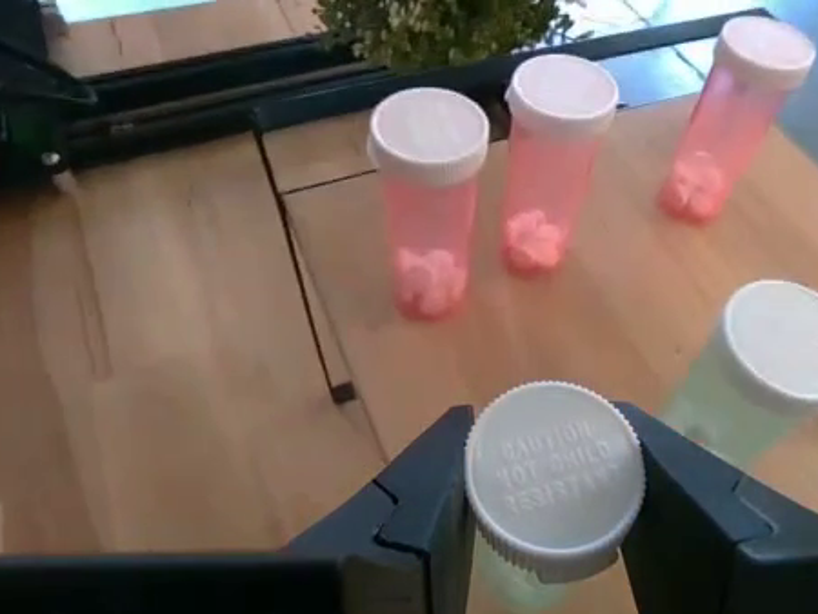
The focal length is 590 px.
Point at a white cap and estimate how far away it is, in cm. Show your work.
Pixel: (553, 444)
Endpoints: (554, 382), (554, 582)
Size in the image = 582 − 382 = 200 px
Actual size ≈ 2.9 cm
Distance from the camera = focal length × actual size ÷ size in the image = 590 × 2.9 ÷ 200 = 8.6 cm
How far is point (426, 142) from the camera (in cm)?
12.6
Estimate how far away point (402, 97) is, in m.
0.132
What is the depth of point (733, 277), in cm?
19.4
